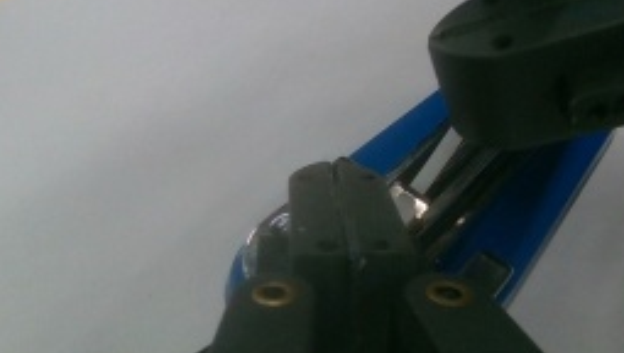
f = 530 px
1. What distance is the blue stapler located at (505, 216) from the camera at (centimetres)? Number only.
13.8
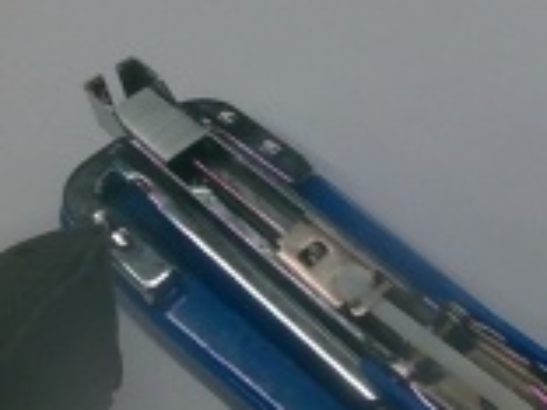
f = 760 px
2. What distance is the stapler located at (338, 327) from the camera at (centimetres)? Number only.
14.9
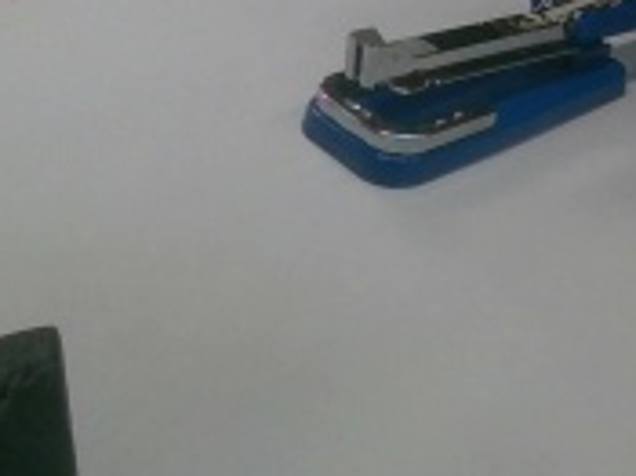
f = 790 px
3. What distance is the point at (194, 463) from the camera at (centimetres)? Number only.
17.6
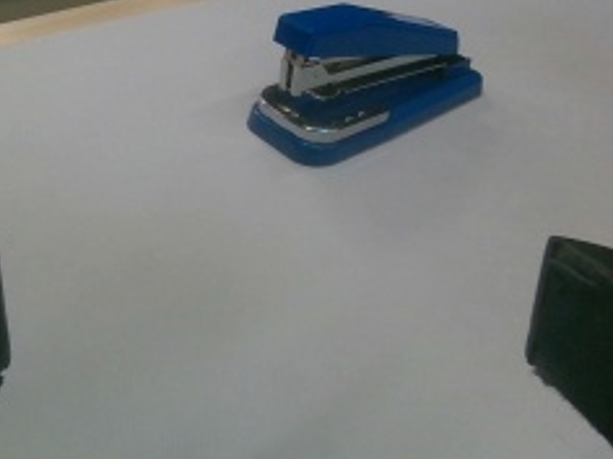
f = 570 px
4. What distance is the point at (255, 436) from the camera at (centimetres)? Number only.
16.1
